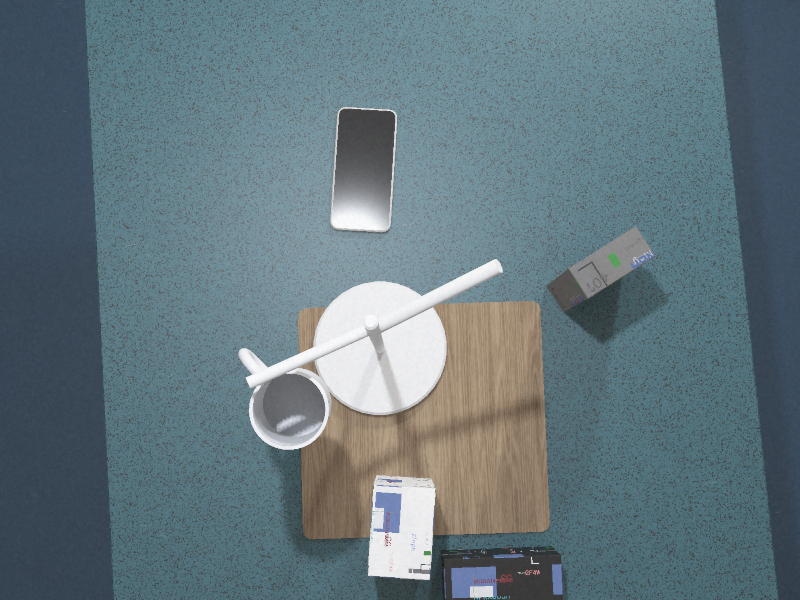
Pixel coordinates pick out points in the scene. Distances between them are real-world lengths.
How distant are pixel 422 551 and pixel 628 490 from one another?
297mm

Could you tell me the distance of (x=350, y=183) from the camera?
1.31 metres

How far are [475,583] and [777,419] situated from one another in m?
1.18

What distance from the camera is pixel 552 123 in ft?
4.35

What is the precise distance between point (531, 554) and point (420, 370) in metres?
0.25

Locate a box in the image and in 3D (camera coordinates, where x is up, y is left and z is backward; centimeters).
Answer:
(401,527), at (-23.9, -0.2, -112.7)

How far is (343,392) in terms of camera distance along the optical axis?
127.7cm

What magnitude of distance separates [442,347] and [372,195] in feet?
0.67

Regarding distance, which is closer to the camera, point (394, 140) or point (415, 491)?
point (415, 491)

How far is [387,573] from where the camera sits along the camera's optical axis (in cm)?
112.3

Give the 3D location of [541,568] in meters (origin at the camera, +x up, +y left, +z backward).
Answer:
(-0.300, -0.158, -1.202)

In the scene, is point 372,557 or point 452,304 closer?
point 372,557

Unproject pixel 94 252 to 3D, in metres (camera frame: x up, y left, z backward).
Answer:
(0.097, 0.624, -2.195)

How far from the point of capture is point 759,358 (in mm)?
2175

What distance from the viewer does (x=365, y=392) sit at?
1.28 meters

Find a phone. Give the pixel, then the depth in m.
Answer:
(363, 170), 1.311 m

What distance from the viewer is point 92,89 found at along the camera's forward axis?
1.33 metres

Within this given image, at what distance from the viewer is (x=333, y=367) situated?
1280mm

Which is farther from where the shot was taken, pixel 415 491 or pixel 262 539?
pixel 262 539
